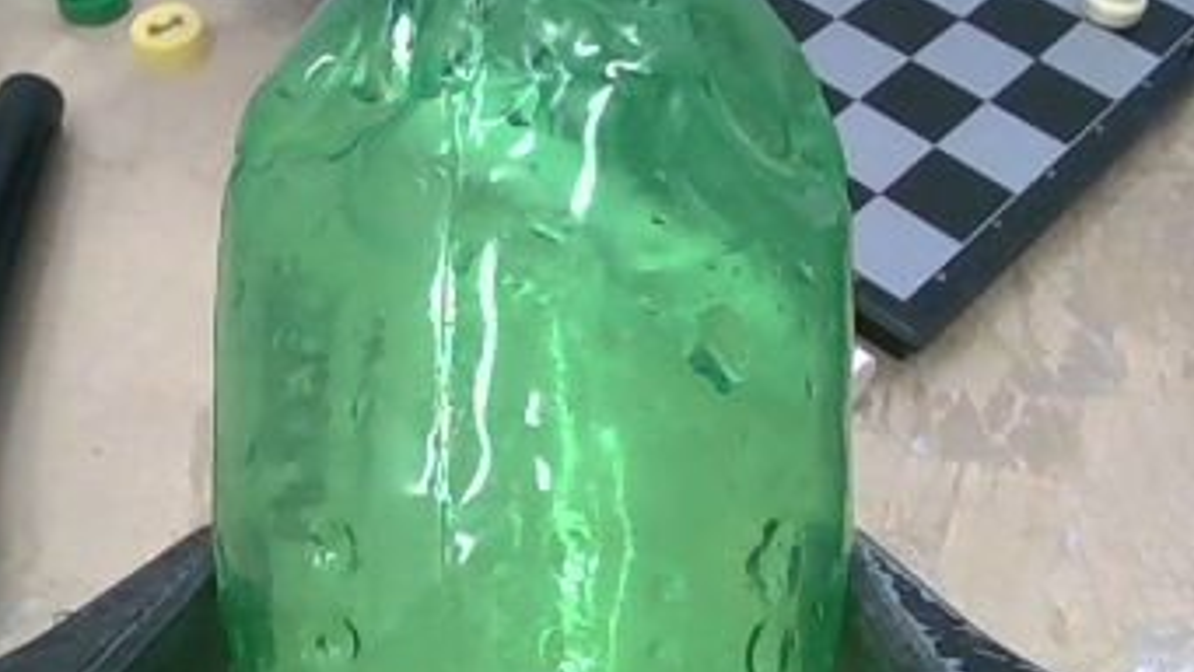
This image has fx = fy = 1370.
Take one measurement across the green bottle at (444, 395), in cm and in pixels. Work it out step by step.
Actual size ≈ 5.5 cm
Edge pixels: (218, 395), (845, 395)
Size in pixels = 845 - 218 = 627 px
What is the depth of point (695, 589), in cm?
10.5
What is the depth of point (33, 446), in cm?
43.0
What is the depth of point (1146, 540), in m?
0.417
